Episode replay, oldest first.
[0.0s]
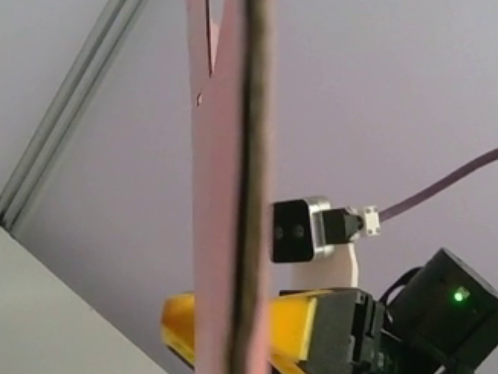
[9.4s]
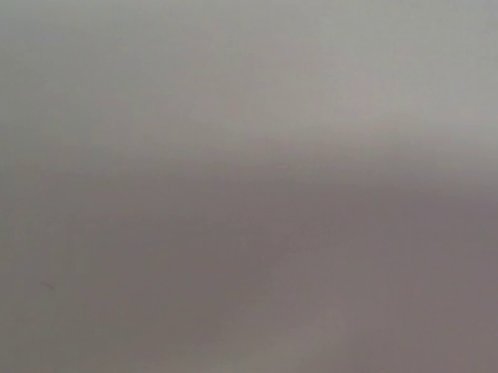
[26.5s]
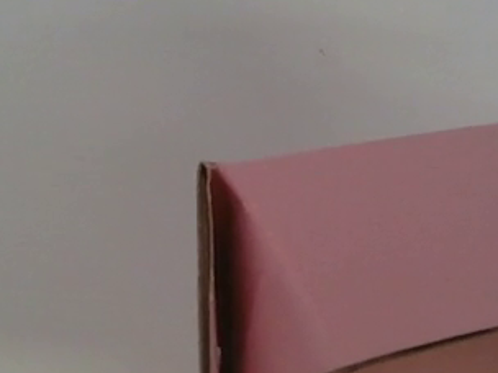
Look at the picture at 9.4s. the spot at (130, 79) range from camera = 15.5 cm
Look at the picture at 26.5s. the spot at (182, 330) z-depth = 23.8 cm
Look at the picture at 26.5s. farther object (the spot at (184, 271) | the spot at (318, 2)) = the spot at (318, 2)
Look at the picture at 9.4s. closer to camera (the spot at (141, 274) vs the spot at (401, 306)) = the spot at (141, 274)
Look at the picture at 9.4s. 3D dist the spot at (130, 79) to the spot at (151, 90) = 0.6 cm
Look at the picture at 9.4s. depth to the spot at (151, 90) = 15.8 cm
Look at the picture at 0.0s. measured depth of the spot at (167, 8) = 82.0 cm
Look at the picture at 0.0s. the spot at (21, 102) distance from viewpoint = 81.4 cm
